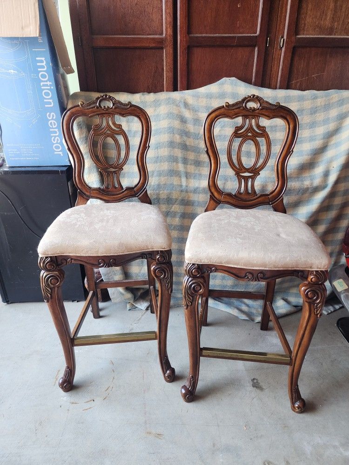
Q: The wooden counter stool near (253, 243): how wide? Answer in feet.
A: 1.6 ft
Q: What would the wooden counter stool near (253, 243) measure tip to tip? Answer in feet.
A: 3.8 ft
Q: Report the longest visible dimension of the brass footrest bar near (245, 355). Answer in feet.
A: 1.1 ft
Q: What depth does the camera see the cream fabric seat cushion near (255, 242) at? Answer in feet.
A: 4.6 ft
